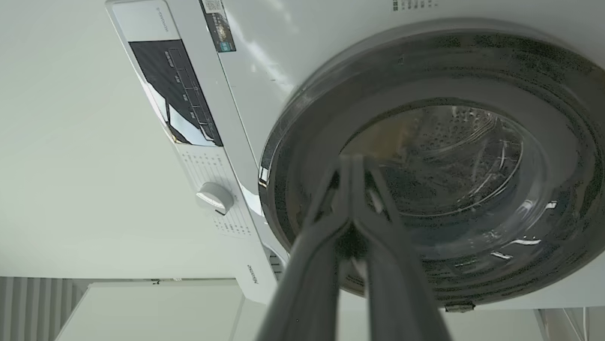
Based on this photo, what's the distance between the door near (590, 121) and the point at (334, 95)?
[1] 254.2 cm [2] 57.1 cm [3] 27.1 cm [4] 120.5 cm
3
hey which is further back, the point at (464, 27) or the point at (334, 95)
[1] the point at (464, 27) [2] the point at (334, 95)
2
Which is the far one, the point at (377, 99) or the point at (217, 281)?
[1] the point at (377, 99) [2] the point at (217, 281)
2
What distance separates the door near (590, 121) from the camera?
[1] 74.7 cm [2] 35.3 cm [3] 158.3 cm
2
